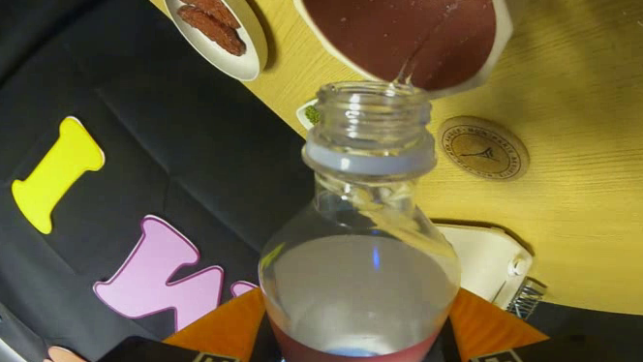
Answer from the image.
Compute the depth of point [240, 184] in camera coordinates. Reply in plain English.
Its depth is about 635 mm.

State how much farther from the camera point [581, 260] is than point [368, 224]. Reply in plain English.
Just about 237 mm.

Point [219, 165] and point [269, 31]: which is further from the camera? Reply in plain English.
Point [219, 165] is farther.

How far from the camera would you say point [269, 178] is? Reply in plain English.
646 mm.

What distance separates point [240, 184] from point [581, 260]? Reply in plain English.
621 mm or so.

Estimate the distance from the camera to point [586, 201]. Reply in plain English.
Its depth is about 222 mm.

